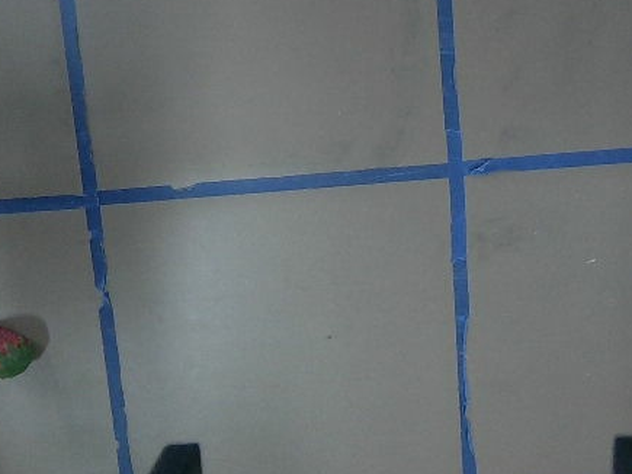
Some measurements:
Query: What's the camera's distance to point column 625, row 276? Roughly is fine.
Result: Close to 45 cm.
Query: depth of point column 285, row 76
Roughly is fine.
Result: It's 44 cm away.
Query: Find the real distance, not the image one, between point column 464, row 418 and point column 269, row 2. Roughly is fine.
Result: 31 cm or so.
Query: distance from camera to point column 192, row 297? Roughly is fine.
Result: 47 cm.
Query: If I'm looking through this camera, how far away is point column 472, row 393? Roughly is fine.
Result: Estimated at 47 cm.
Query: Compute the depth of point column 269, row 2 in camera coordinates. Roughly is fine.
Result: I'd estimate 43 cm.
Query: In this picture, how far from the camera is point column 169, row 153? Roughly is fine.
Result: About 45 cm.
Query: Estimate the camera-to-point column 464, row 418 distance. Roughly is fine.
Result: The depth is 48 cm.
